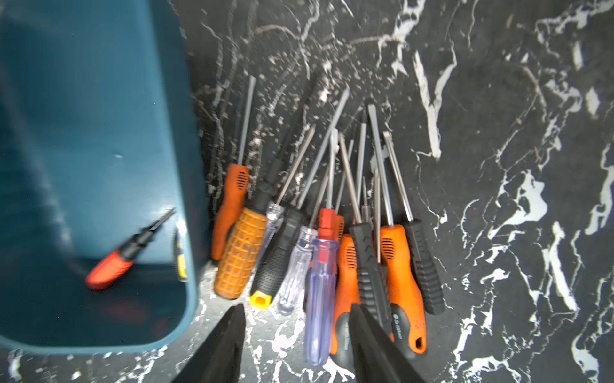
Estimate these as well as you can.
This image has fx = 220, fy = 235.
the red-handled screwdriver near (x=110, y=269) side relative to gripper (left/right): Left
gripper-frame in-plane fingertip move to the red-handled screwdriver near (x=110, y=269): 16.8 cm left; 5.3 cm down
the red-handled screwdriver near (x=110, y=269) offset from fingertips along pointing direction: 7.9 cm
